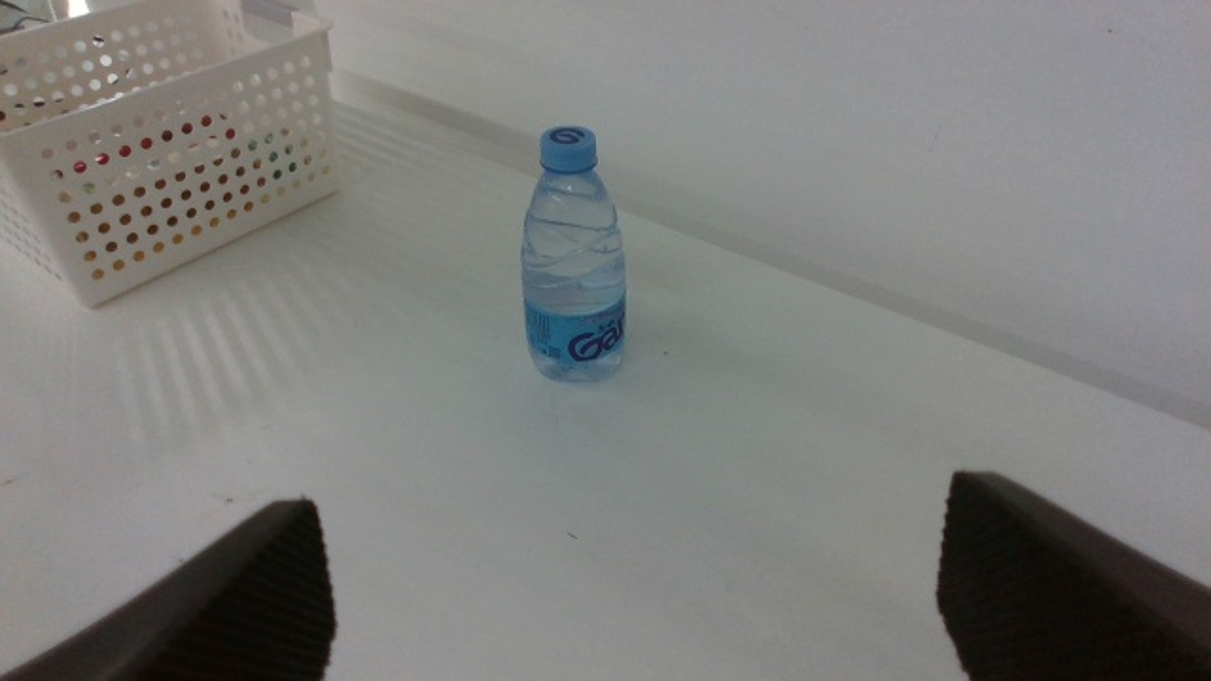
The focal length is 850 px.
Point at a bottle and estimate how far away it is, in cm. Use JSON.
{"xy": [574, 265], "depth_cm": 51.1}
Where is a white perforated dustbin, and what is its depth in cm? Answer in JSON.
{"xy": [171, 154], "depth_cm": 62.6}
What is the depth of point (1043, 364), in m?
0.639
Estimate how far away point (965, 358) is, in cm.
59.8
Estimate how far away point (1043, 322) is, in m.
0.621
